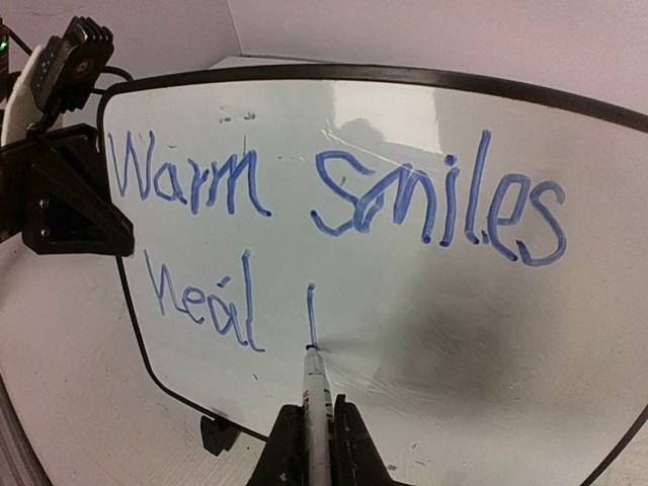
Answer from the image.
distance from camera to the marker at pixel [312, 451]?
[A] 1.5 in [B] 10.7 in [C] 2.9 in [D] 5.6 in
Answer: C
Please verify whether the lens is less than 2 in from the spot at pixel [227, 118].
[A] No [B] Yes
Answer: A
please estimate depth for the spot at pixel [395, 328]
[A] 5.3 in [B] 8.8 in
Answer: A
Which is nearer to us in this shot, the spot at pixel [230, 203] or the spot at pixel [442, 184]?
[A] the spot at pixel [442, 184] [B] the spot at pixel [230, 203]
Answer: A
depth of the spot at pixel [314, 427]
[A] 3.2 in [B] 4.8 in
Answer: A
Find the real distance, not the image one, between the marker at pixel [312, 451] and the spot at pixel [230, 203].
[A] 2.1 in [B] 7.6 in [C] 4.0 in [D] 14.3 in
Answer: C
